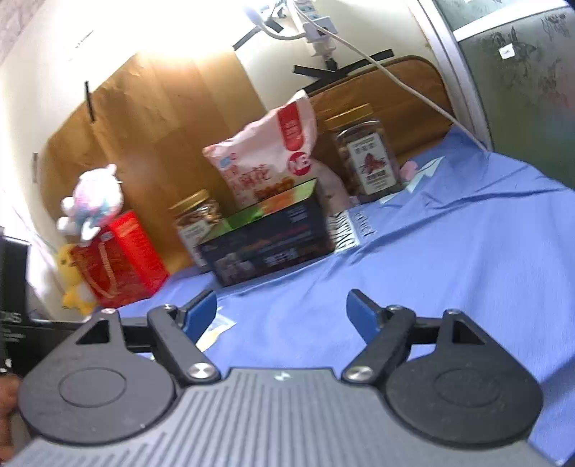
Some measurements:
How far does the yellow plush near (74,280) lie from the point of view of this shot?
57.6 centimetres.
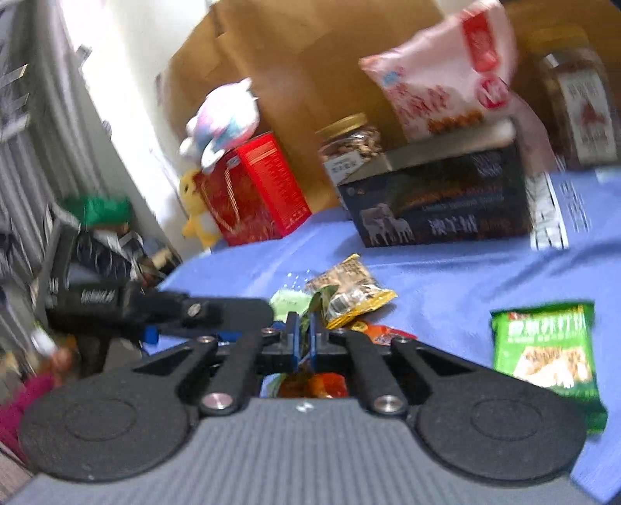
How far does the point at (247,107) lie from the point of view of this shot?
51.8 centimetres.
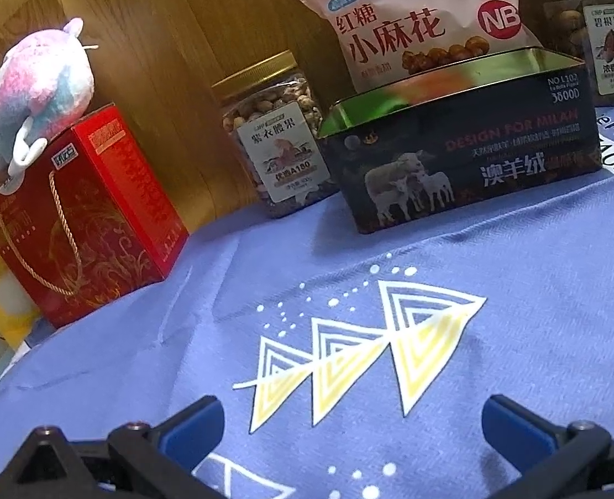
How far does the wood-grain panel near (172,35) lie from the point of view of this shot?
42.3 centimetres.
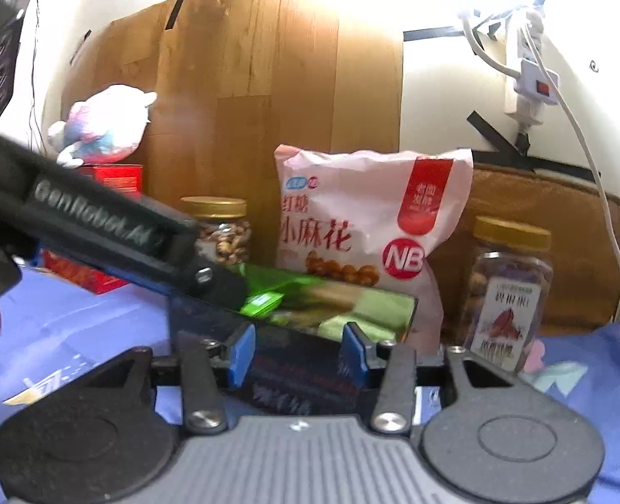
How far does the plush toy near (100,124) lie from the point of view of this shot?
35.3 centimetres.
